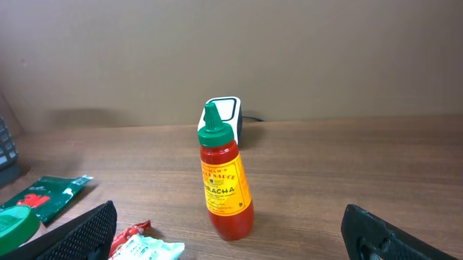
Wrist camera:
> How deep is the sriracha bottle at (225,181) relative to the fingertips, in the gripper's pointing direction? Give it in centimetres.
14.8 centimetres along the approach axis.
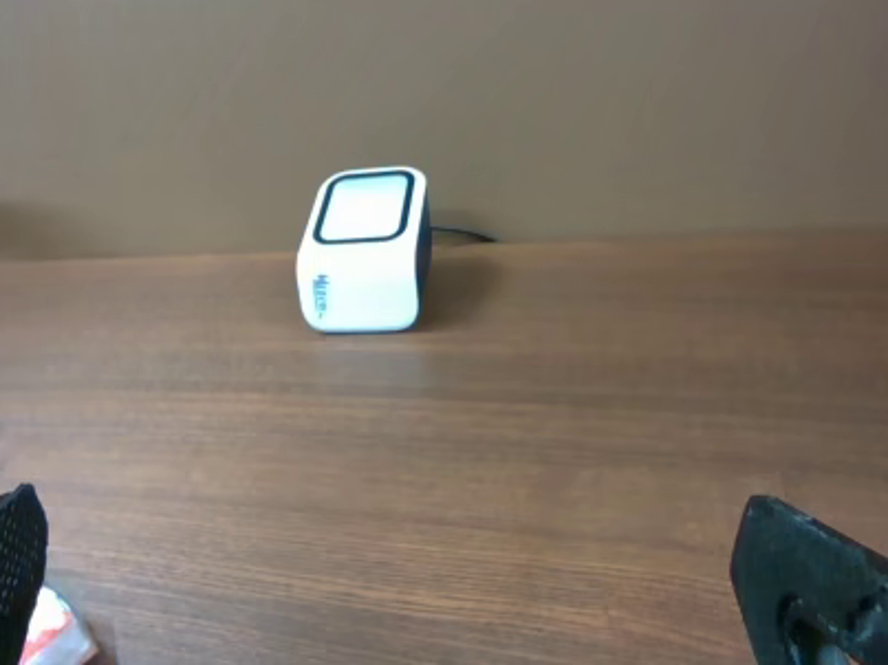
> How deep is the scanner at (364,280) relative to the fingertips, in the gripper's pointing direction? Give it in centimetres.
38.9 centimetres along the approach axis.
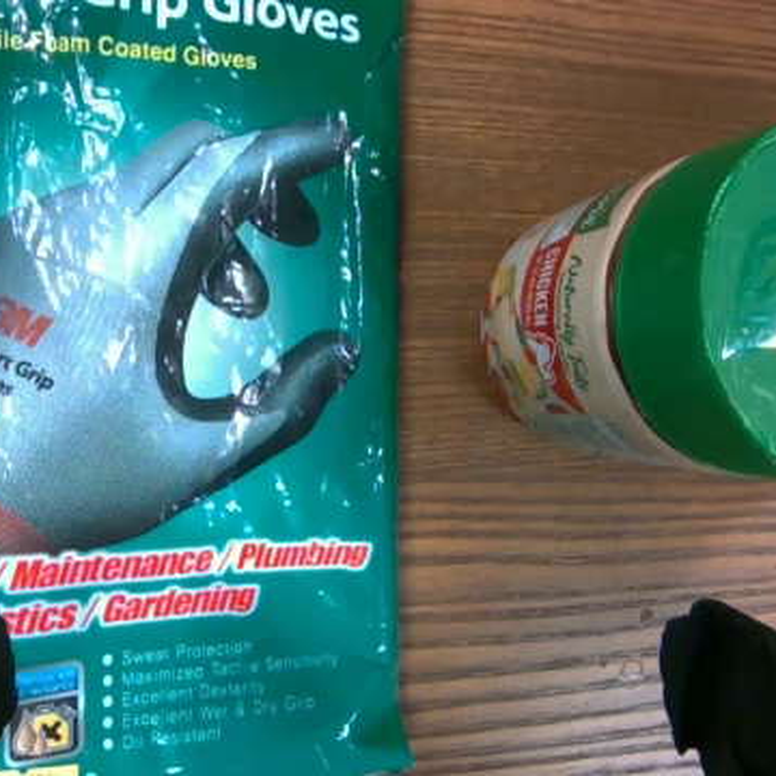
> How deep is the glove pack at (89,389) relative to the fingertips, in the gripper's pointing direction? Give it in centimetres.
6.8 centimetres along the approach axis.
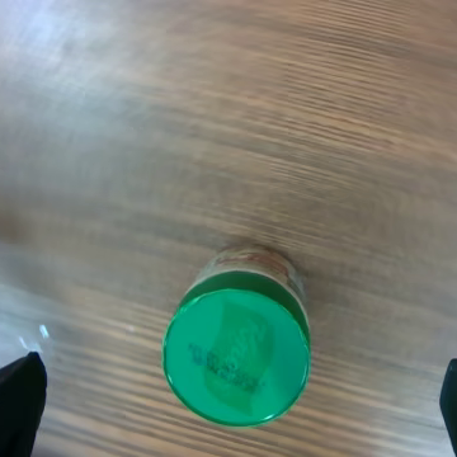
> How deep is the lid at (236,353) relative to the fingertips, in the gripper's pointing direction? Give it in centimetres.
5.9 centimetres along the approach axis.
